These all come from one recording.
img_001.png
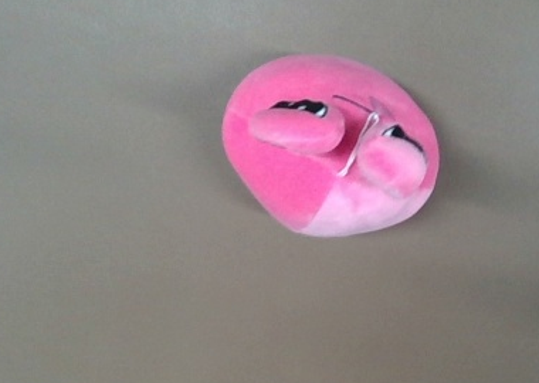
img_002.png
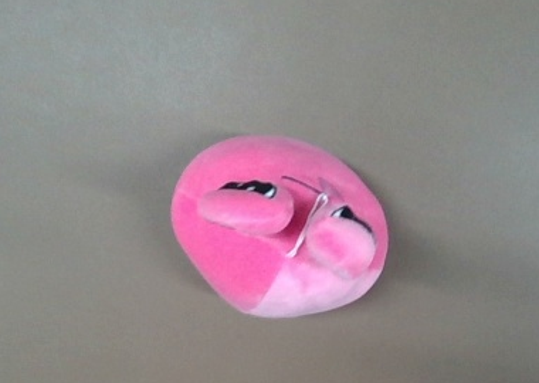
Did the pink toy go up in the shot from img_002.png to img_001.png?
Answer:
Yes.
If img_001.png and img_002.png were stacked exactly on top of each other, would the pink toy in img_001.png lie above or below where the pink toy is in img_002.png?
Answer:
Above.
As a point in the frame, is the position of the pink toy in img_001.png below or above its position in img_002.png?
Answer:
Above.
